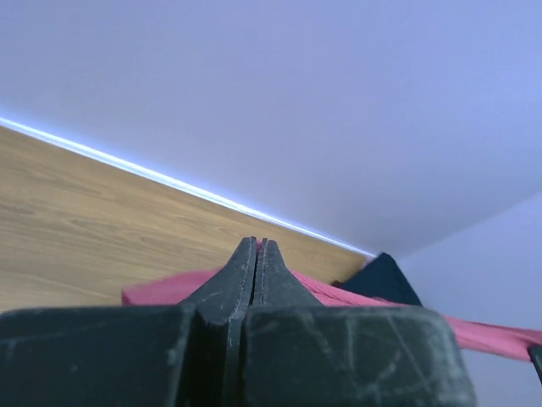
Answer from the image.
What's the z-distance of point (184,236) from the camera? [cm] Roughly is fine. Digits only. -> 69
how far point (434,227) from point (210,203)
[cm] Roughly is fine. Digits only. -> 61
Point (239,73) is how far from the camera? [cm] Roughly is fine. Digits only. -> 53
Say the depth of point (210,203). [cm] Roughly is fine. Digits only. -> 77
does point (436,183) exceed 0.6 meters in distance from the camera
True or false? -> True.
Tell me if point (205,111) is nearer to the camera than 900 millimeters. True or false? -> True.
